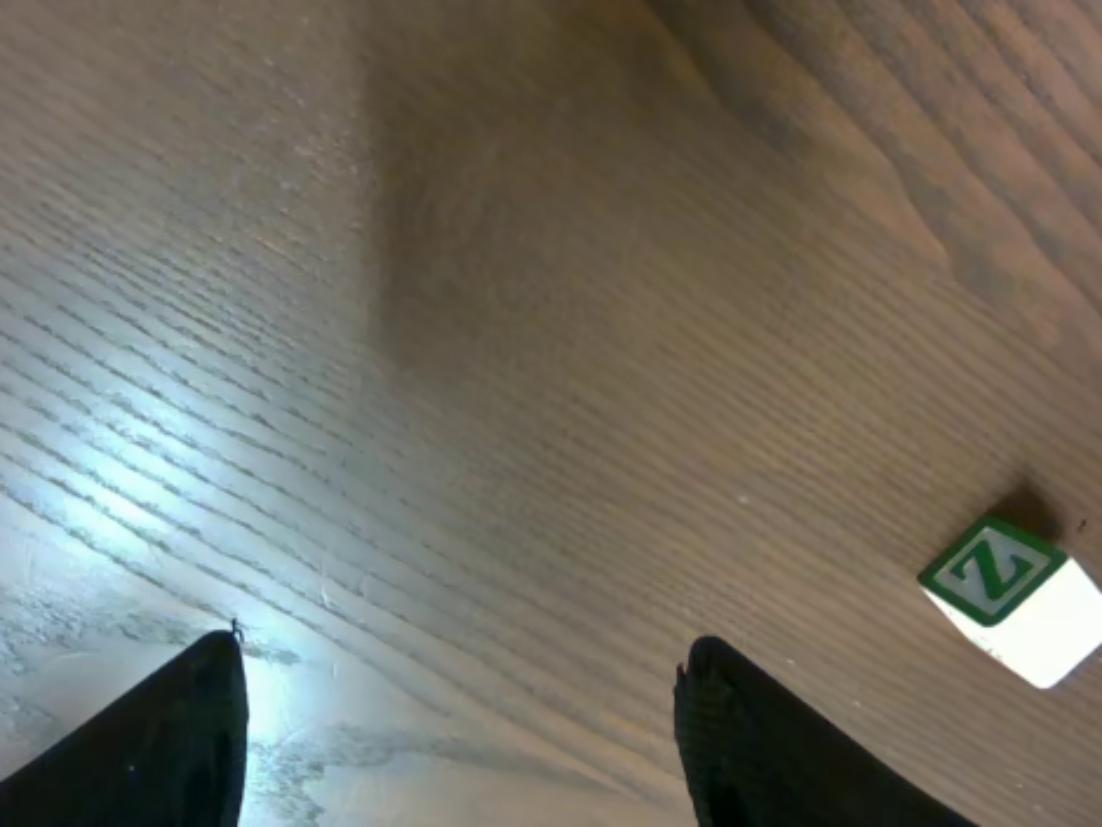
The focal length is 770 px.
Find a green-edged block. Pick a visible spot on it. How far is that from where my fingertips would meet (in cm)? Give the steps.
Where the fingertips would meet: pixel (456, 675), depth ≈ 9.5 cm
Green-edged block: pixel (999, 565), depth ≈ 21.7 cm
Ahead = object depth − fingertip depth = 21.7 − 9.5 = 12.2 cm
Right of the fingertips ≈ 15.5 cm
Down from the fingertips ≈ 1.2 cm
Distance = √(ahead² + right² + down²) = √(12.2² + 15.5² + 1.2²) = 19.8 cm
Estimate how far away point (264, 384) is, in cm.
18.9
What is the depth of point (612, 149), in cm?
18.8
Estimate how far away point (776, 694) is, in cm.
7.6
